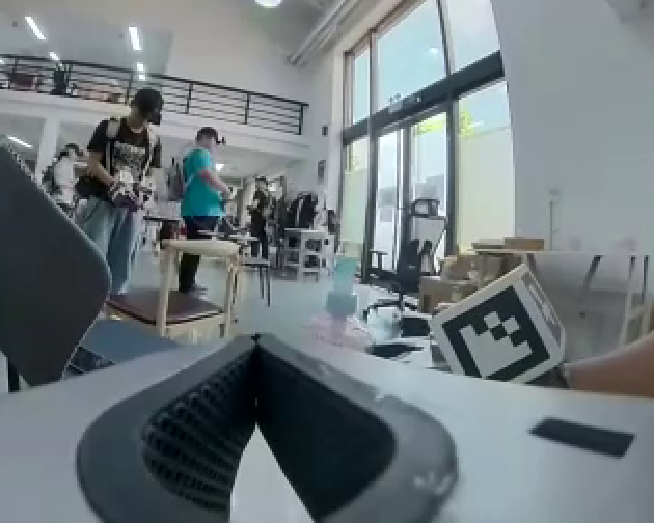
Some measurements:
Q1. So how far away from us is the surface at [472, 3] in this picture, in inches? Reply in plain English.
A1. In this image, the depth of the surface at [472, 3] is roughly 114.5 in.

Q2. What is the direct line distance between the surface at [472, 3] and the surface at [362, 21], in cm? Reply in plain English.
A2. The distance from the surface at [472, 3] to the surface at [362, 21] is 203.4 cm.

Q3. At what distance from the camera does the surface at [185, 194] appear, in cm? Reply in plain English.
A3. From the viewpoint of this photo, the surface at [185, 194] is 240.5 cm away.

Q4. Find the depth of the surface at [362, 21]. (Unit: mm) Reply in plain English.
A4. Relative to the camera, the surface at [362, 21] sits at a depth of 4289 mm.

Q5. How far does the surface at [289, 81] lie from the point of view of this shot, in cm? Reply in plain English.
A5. Relative to the camera, the surface at [289, 81] sits at a depth of 583.9 cm.

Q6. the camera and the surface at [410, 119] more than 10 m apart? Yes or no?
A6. no

